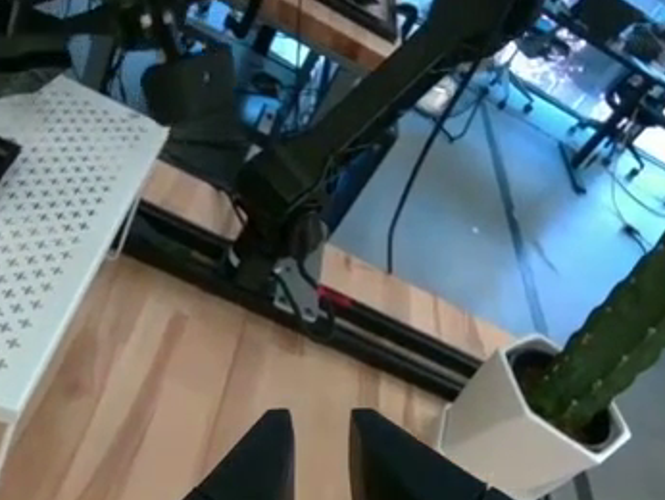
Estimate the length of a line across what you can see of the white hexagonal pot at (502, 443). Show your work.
Physical size ≈ 12.3 cm
Edges: (475, 374), (574, 476)
Size in pixels = √((574 - 475)² + (476 - 374)²) = 142 px
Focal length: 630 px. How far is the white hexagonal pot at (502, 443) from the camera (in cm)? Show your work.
Depth = focal length × physical size / size in pixels = 630 × 12.3 / 142 = 54.6 cm
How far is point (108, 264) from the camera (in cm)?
61.9
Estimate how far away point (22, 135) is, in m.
0.440
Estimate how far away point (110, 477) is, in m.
0.473
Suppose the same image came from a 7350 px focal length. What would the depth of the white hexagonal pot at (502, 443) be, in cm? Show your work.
Depth = focal length × physical size / size in pixels = 7350 × 12.3 / 142 = 636.7 cm
